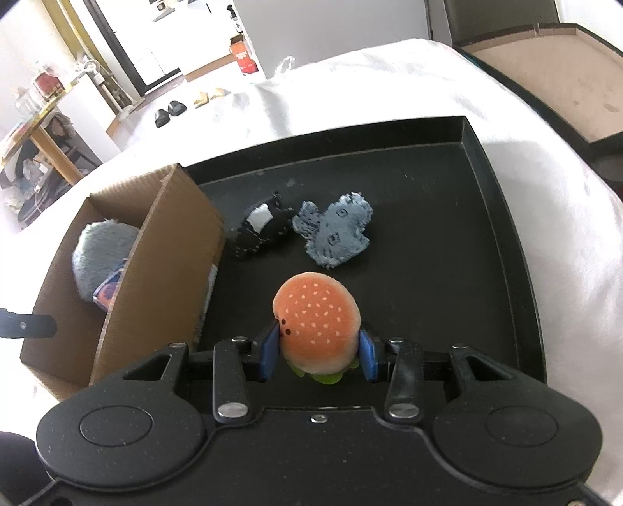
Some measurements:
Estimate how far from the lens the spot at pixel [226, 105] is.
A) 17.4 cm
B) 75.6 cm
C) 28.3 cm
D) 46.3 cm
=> D) 46.3 cm
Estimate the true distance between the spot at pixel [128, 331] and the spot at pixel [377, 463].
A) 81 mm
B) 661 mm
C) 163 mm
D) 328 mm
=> C) 163 mm
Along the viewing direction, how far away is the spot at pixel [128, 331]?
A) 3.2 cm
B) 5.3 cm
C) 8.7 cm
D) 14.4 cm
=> D) 14.4 cm
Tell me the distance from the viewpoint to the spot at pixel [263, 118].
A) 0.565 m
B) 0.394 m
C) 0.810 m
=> B) 0.394 m
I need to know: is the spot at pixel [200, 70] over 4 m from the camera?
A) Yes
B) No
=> B) No
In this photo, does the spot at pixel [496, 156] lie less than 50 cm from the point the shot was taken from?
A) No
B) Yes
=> B) Yes
